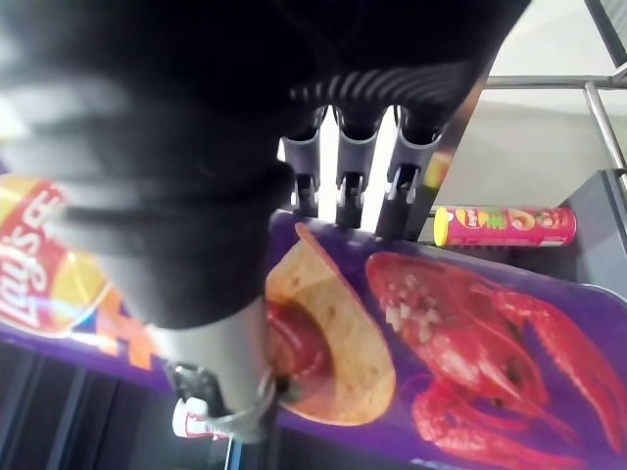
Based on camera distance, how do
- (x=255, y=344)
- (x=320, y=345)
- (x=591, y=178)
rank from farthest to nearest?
(x=591, y=178) > (x=320, y=345) > (x=255, y=344)

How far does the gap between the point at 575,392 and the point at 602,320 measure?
26mm

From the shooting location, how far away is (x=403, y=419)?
0.086 metres

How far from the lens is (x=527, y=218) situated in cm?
48.2

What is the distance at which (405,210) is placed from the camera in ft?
0.411

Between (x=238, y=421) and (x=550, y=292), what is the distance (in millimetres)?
103

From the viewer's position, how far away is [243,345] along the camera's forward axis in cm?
6.7

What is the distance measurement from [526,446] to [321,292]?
71mm

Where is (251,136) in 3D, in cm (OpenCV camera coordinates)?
(-0.9, -1.8, 4.9)

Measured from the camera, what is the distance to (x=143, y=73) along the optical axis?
0.039 meters

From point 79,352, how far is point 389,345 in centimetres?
9.8

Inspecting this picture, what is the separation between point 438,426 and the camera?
8.5 cm

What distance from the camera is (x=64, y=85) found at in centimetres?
3.8

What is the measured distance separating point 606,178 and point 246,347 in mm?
575

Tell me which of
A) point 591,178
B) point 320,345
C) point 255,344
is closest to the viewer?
point 255,344

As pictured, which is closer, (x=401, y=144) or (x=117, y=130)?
(x=117, y=130)

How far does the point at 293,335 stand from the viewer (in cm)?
8.9

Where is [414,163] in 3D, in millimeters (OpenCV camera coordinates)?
(39, -30, 107)

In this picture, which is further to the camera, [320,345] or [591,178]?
[591,178]

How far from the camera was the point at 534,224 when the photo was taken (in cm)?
47.8

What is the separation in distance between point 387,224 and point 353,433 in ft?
0.271

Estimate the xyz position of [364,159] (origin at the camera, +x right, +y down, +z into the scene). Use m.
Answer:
(0.023, -0.034, 0.115)

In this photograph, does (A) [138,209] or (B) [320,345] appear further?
(B) [320,345]
